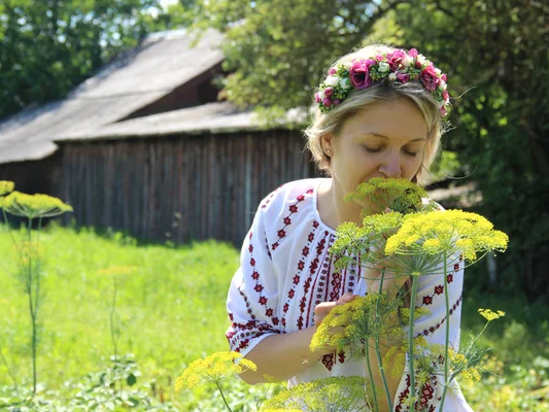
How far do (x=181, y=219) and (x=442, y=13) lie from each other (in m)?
9.77

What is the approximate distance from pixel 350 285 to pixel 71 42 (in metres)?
34.3

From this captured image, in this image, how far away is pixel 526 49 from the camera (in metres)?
9.86

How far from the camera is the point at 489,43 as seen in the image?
391 inches

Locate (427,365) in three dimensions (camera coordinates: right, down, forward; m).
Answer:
(0.34, 0.35, 1.71)

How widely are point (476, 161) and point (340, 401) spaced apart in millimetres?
8963

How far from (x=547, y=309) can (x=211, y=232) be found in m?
9.52

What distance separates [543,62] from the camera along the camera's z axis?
996 centimetres

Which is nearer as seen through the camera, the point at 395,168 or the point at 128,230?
the point at 395,168

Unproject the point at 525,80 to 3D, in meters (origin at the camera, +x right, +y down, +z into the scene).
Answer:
(3.21, -1.60, 9.91)

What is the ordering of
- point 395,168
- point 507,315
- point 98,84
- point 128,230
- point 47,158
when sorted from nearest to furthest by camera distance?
1. point 395,168
2. point 507,315
3. point 128,230
4. point 47,158
5. point 98,84

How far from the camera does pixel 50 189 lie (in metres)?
24.1

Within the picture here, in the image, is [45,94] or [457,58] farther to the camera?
[45,94]

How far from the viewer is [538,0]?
9569mm

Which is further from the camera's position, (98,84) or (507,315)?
(98,84)

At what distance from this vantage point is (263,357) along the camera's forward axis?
236 cm

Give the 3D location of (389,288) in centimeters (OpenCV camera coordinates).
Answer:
(26, 19, 176)

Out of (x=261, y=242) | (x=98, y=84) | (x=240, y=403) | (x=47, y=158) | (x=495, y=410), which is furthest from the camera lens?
(x=98, y=84)

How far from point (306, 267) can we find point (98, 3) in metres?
36.7

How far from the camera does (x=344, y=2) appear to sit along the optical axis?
34.2 ft

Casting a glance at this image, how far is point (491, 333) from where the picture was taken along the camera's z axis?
26.2 feet

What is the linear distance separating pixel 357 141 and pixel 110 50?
34.9m

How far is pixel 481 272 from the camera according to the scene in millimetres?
10972
